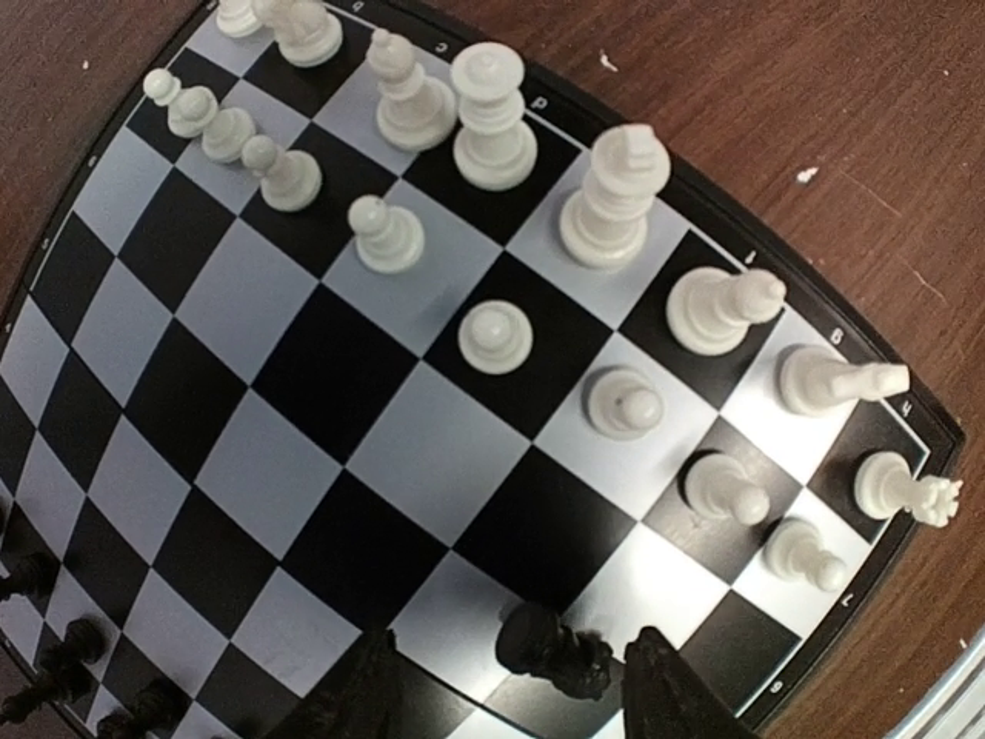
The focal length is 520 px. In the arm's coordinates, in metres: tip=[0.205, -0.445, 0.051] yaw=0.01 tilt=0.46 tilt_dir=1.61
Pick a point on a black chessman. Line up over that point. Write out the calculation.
Black chessman: at (534, 645)
Going straight down, the gripper lands at: (513, 622)
Offset right in the image: about 0.004 m
Offset up in the image: about -0.003 m
Image right, in the arm's axes = (cos(yaw), sin(yaw)) = (cos(0.01), sin(0.01)) = (1.000, 0.010)
Image up, in the arm's axes = (-sin(yaw), cos(yaw)) = (-0.010, 1.000)
Move = offset right * image right + offset up * image up = 0.004 * (1.000, 0.010) + (-0.003) * (-0.010, 1.000) = (0.004, -0.003) m
Goal = tip + move = (0.205, -0.445) + (0.004, -0.003) = (0.209, -0.448) m
Length of the move = sqrt(0.004^2 + (-0.003)^2) = 0.005 m
Lined up before the move (within 0.02 m)? 0.005 < 0.02, so yes
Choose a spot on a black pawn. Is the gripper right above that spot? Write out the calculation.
Black pawn: at (159, 707)
Going straight down, the gripper lands at: (513, 622)
Offset right in the image: about -0.109 m
Offset up in the image: about -0.046 m
Image right, in the arm's axes = (cos(yaw), sin(yaw)) = (cos(0.01), sin(0.01)) = (1.000, 0.010)
Image up, in the arm's axes = (-sin(yaw), cos(yaw)) = (-0.010, 1.000)
Move = offset right * image right + offset up * image up = -0.109 * (1.000, 0.010) + (-0.046) * (-0.010, 1.000) = (-0.109, -0.047) m
Goal = tip + move = (0.205, -0.445) + (-0.109, -0.047) = (0.096, -0.492) m
Length of the move = sqrt((-0.109)^2 + (-0.047)^2) = 0.119 m
Lined up (within 0.02 m)? 0.119 >= 0.02, so no
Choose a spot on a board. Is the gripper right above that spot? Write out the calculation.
Board: at (262, 461)
Going straight down, the gripper lands at: (513, 622)
Offset right in the image: about -0.063 m
Offset up in the image: about 0.035 m
Image right, in the arm's axes = (cos(yaw), sin(yaw)) = (cos(0.01), sin(0.01)) = (1.000, 0.010)
Image up, in the arm's axes = (-sin(yaw), cos(yaw)) = (-0.010, 1.000)
Move = offset right * image right + offset up * image up = -0.063 * (1.000, 0.010) + 0.035 * (-0.010, 1.000) = (-0.063, 0.034) m
Goal = tip + move = (0.205, -0.445) + (-0.063, 0.034) = (0.142, -0.411) m
Length of the move = sqrt((-0.063)^2 + 0.034^2) = 0.072 m
Lined up (within 0.02 m)? 0.072 >= 0.02, so no
